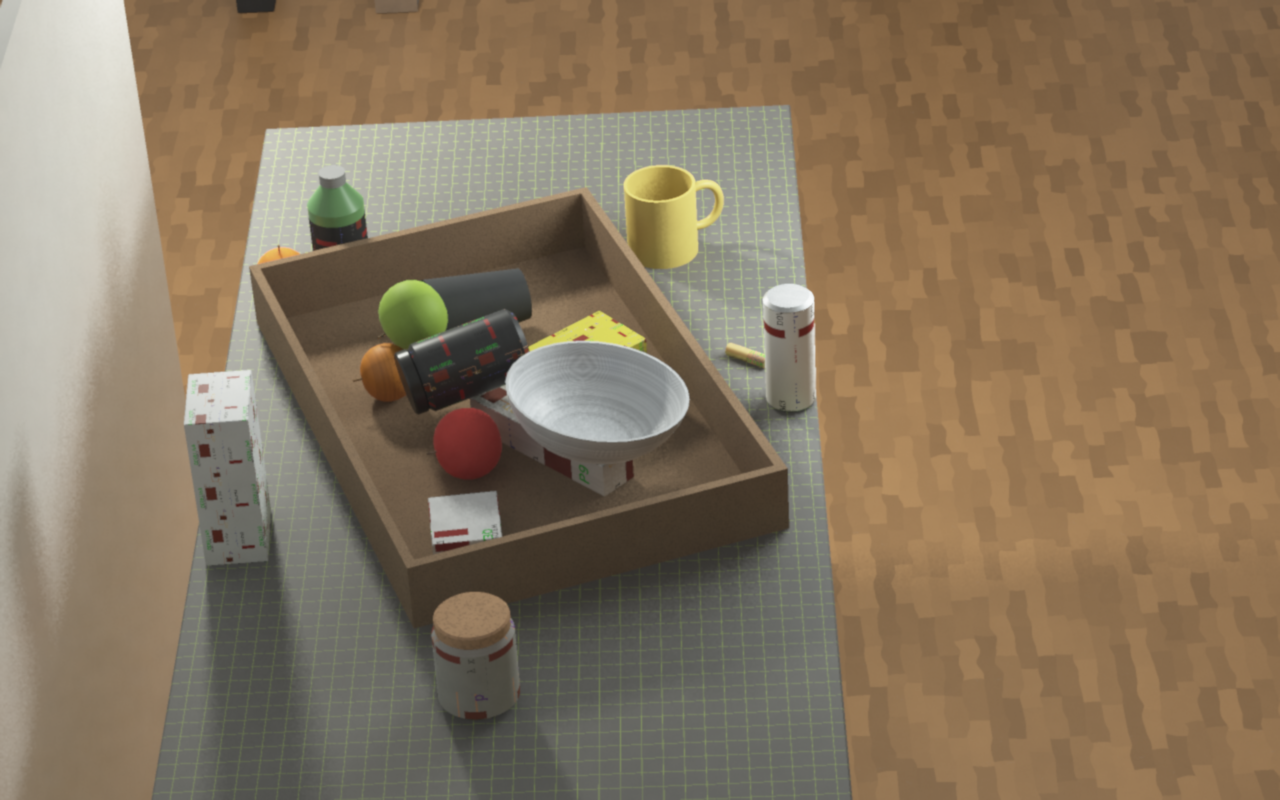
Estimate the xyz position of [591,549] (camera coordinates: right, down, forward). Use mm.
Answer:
(-48, 148, 3266)

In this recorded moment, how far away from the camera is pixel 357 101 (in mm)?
5334

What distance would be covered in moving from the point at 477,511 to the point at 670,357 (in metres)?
0.343

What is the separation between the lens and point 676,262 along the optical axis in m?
3.755

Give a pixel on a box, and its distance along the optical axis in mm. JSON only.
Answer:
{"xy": [463, 520], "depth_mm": 3329}

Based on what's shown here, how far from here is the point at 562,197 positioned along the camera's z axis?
3752mm

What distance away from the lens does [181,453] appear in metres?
4.259

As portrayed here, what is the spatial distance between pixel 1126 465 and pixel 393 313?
4.277 ft

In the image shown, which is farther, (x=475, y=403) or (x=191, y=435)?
(x=475, y=403)

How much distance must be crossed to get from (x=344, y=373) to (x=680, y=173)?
1.519ft

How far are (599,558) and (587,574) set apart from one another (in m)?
0.021

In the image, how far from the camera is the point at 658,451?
3459 mm

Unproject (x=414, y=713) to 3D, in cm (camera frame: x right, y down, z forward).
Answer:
(-21.5, 29.8, 313.3)

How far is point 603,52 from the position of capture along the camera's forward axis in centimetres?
542.9

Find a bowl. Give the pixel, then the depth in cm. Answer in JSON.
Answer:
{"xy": [596, 400], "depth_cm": 344.8}

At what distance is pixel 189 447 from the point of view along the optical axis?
3.255m

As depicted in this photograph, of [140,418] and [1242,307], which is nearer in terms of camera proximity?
[140,418]

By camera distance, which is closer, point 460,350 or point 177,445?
point 460,350

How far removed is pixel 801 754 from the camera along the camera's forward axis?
10.031 ft
